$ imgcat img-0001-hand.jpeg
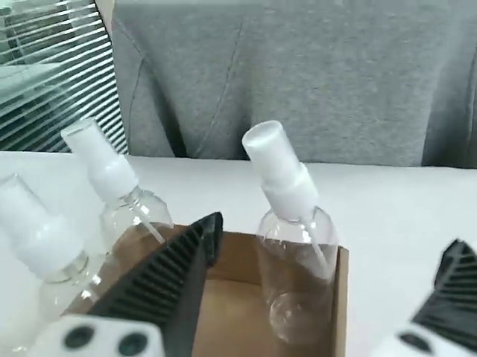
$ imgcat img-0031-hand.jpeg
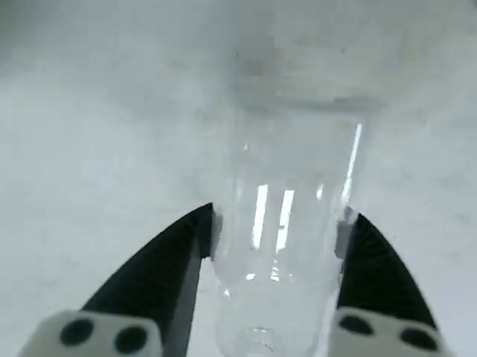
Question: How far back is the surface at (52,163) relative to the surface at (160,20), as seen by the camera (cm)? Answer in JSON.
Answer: {"result_cm": 2.6}

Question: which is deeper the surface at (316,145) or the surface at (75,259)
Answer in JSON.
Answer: {"result": "surface at (75,259)"}

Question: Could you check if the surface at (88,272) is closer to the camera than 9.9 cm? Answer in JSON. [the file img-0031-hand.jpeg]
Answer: {"result": false}

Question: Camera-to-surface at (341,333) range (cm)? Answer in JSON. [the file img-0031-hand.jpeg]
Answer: {"result_cm": 7.5}

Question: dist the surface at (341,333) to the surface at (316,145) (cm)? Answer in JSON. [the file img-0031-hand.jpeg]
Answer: {"result_cm": 9.5}

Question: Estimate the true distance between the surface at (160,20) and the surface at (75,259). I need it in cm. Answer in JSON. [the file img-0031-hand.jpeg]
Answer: {"result_cm": 13.0}

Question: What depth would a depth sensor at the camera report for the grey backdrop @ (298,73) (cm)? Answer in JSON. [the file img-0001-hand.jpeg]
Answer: {"result_cm": 34.5}

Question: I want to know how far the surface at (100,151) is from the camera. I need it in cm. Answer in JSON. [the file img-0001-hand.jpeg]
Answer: {"result_cm": 16.6}

